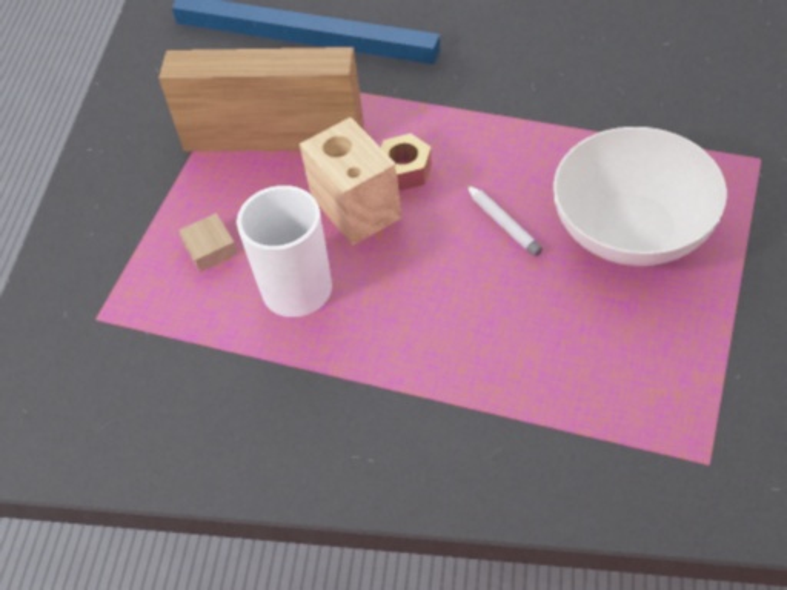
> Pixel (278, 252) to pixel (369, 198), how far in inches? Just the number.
4
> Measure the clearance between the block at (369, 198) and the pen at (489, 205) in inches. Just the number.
2
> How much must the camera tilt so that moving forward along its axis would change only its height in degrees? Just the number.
37
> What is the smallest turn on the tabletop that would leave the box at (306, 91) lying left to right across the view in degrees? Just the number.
4
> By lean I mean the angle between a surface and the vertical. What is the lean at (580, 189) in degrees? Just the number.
45
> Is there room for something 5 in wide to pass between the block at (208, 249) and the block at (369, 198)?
No.
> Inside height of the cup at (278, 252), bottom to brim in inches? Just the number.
3
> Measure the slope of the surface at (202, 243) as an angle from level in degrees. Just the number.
0
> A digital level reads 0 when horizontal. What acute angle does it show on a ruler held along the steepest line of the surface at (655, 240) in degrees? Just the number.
1
